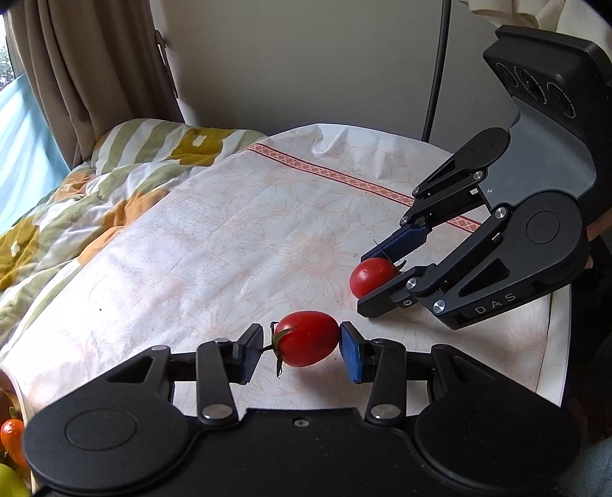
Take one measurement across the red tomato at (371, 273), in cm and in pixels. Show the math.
Physical size ≈ 3.2 cm
Opposite edges: (349, 287), (391, 262)
Size in pixels = √((391 − 349)² + (287 − 262)²) = 49 px
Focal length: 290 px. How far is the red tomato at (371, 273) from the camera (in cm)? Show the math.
Distance from the camera = focal length × physical size ÷ size in pixels = 290 × 3.2 ÷ 49 = 18.9 cm
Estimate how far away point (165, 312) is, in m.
0.204
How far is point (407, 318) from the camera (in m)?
0.185
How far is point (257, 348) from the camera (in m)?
0.138
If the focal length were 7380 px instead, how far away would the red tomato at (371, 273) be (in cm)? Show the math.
Distance from the camera = focal length × physical size ÷ size in pixels = 7380 × 3.2 ÷ 49 = 482.0 cm
